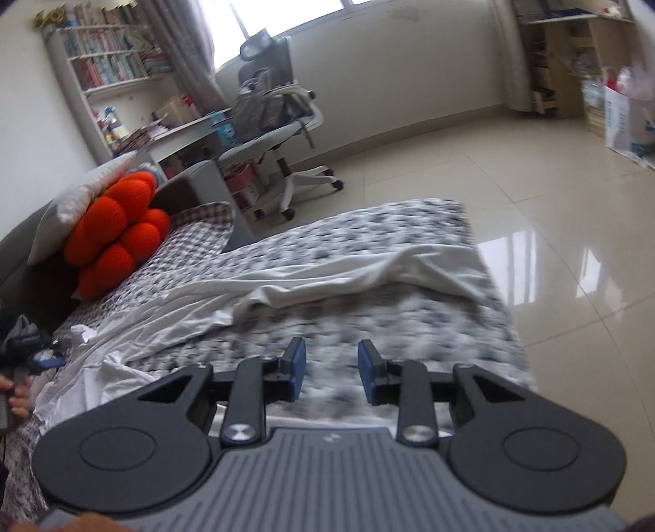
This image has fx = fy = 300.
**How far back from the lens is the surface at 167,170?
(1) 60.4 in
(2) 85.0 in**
(1)

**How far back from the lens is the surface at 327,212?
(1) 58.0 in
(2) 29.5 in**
(1)

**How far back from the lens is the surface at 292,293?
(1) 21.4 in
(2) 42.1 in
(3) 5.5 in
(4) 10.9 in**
(4)

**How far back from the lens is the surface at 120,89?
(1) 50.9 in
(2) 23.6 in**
(1)

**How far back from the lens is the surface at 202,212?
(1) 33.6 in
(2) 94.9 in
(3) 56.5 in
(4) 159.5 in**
(1)

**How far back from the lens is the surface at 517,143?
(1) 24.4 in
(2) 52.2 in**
(2)

